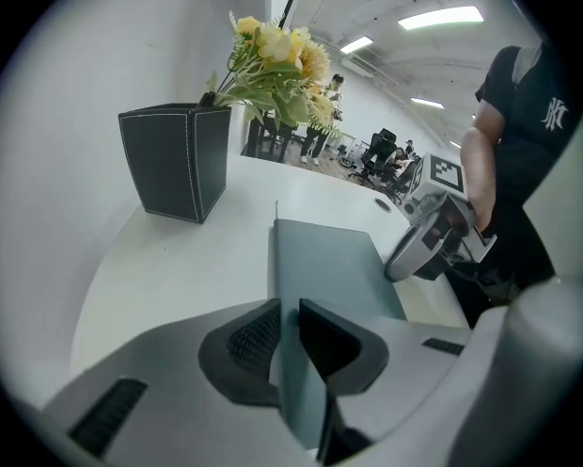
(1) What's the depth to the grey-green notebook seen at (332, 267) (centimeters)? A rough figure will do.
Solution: 16 cm.
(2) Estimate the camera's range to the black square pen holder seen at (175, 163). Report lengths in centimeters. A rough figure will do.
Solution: 10 cm.
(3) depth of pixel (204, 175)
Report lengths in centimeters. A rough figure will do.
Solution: 13 cm.
